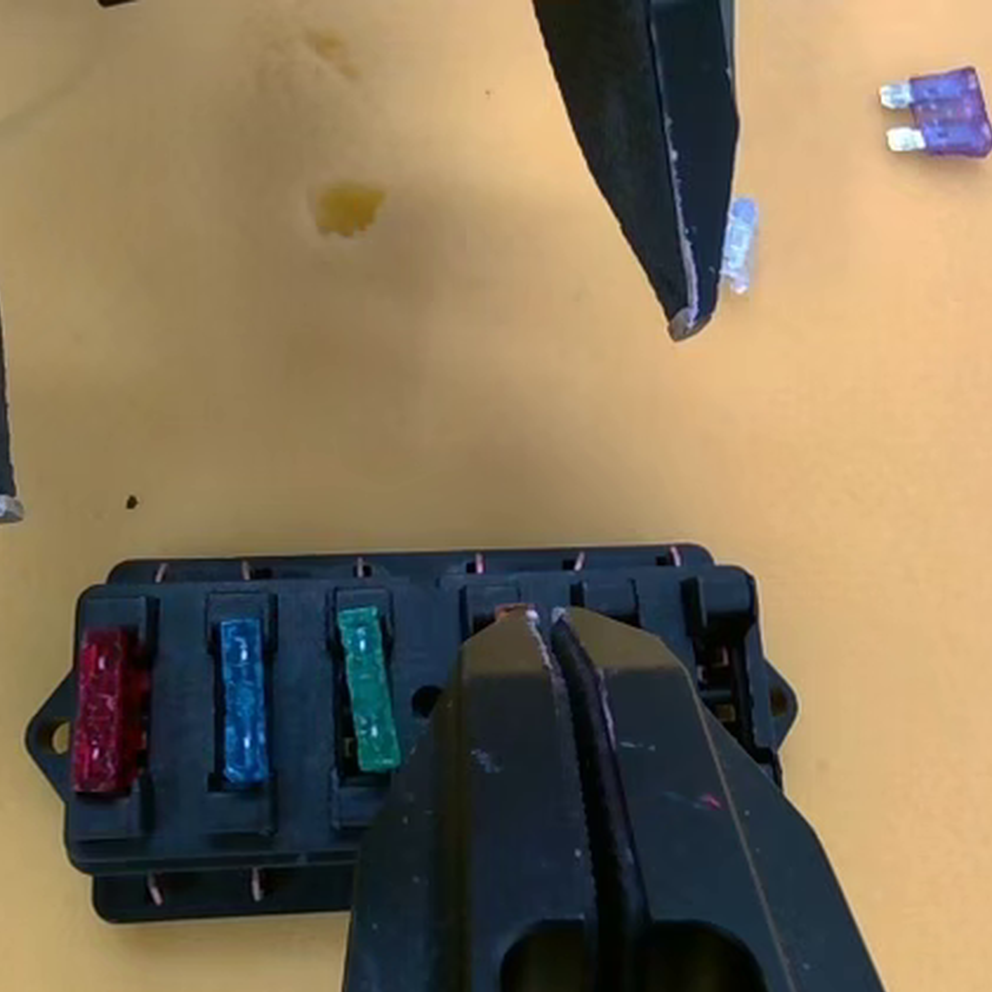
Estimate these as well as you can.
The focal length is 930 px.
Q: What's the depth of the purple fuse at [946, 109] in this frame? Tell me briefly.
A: Roughly 7.0 inches.
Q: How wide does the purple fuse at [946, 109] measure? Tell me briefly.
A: Somewhere near 0.7 inches.
